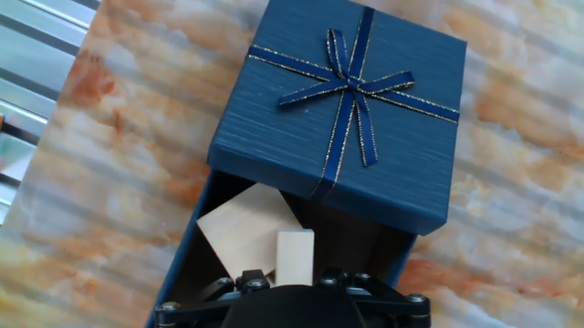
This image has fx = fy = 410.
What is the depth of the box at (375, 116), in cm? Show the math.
Real span ≈ 14.8 cm
Edge pixels: (240, 71), (454, 142)
Span in the image = √((454 − 240)² + (142 − 71)²) = 225 px
Depth = focal length × real span / span in the image = 410 × 14.8 / 225 = 27.0 cm
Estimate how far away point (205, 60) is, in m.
0.34
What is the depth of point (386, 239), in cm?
33.8
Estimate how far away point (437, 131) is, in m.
0.28
